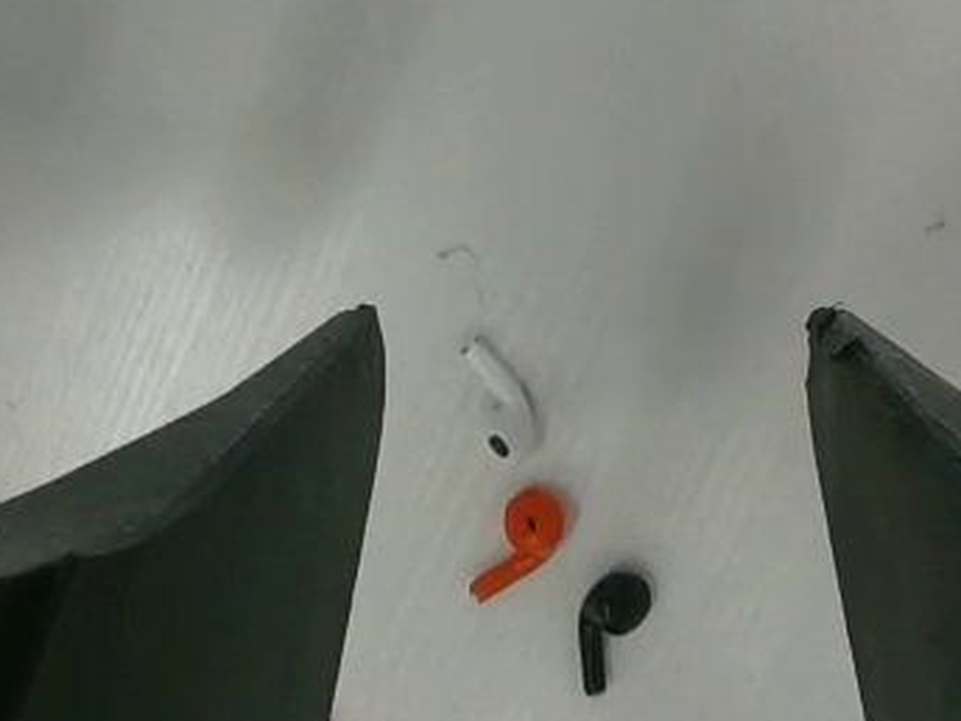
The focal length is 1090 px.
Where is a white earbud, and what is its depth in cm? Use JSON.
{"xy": [501, 398], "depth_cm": 28.0}
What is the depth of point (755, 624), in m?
0.282
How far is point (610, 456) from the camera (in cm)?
28.1
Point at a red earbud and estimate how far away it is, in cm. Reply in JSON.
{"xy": [521, 543], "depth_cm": 27.1}
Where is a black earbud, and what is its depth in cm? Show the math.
Position in the image: (610, 618)
Endpoints: (582, 665), (635, 573)
Size in the image = √((635 − 582)² + (665 − 573)²) = 106 px
True size ≈ 2.7 cm
Depth = focal length × true size ÷ size in the image = 1090 × 2.7 ÷ 106 = 27.8 cm
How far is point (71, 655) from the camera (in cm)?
6.2
